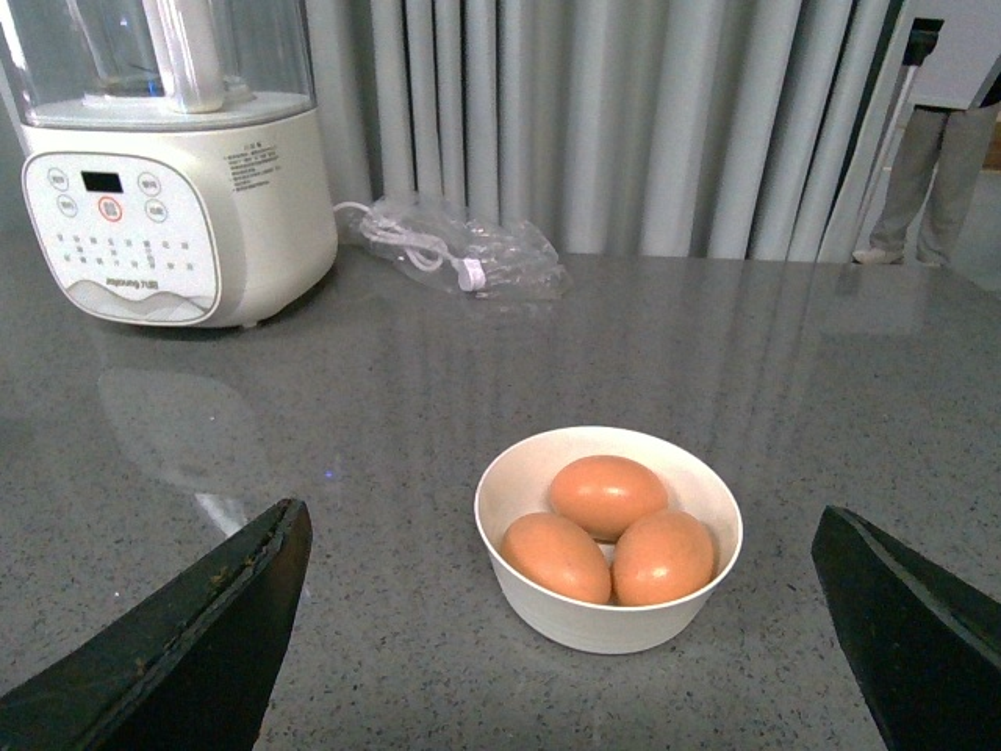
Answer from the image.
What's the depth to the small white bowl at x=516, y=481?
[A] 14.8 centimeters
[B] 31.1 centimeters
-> B
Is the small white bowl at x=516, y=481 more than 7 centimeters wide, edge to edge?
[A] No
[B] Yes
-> B
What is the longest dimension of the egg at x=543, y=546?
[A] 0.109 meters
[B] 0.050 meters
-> B
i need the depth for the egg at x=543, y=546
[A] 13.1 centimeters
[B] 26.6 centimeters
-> B
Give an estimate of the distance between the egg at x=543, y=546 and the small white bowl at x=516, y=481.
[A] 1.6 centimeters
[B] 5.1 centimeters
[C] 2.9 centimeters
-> B
